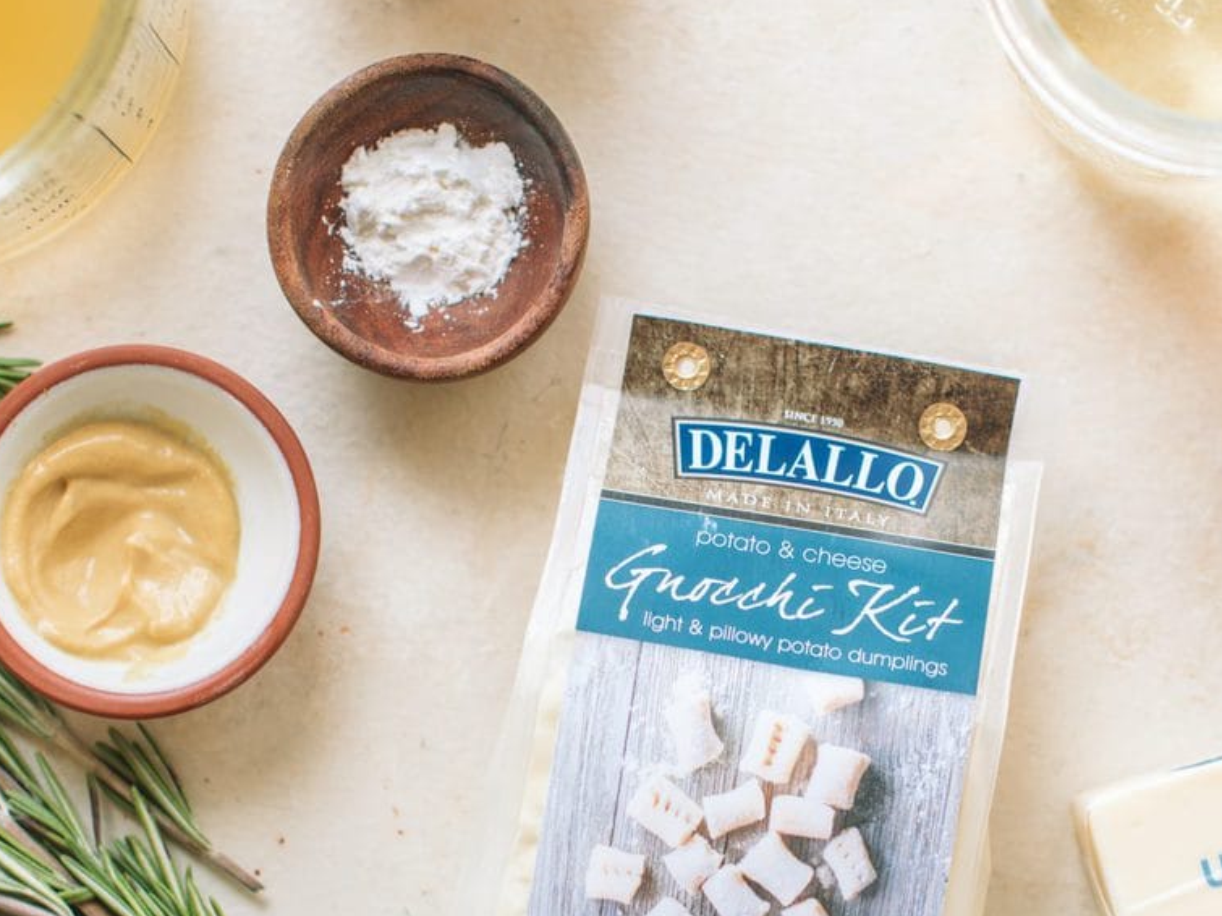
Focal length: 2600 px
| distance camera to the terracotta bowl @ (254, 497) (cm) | 49.9 |
